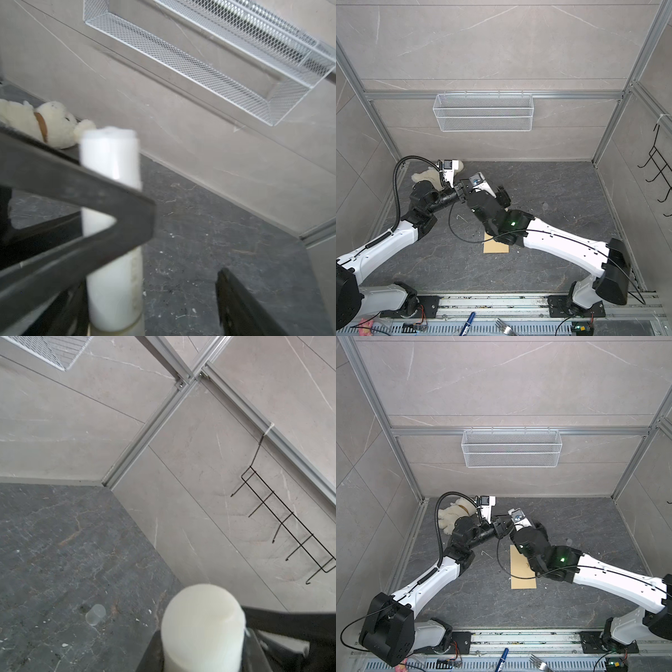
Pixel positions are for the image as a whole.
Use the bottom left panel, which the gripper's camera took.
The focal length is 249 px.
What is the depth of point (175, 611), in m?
0.067
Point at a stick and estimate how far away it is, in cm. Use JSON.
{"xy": [202, 632], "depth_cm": 6.3}
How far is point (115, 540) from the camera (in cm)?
65.7
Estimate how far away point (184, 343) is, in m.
0.656
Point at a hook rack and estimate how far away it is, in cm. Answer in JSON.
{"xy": [291, 522], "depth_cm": 69.7}
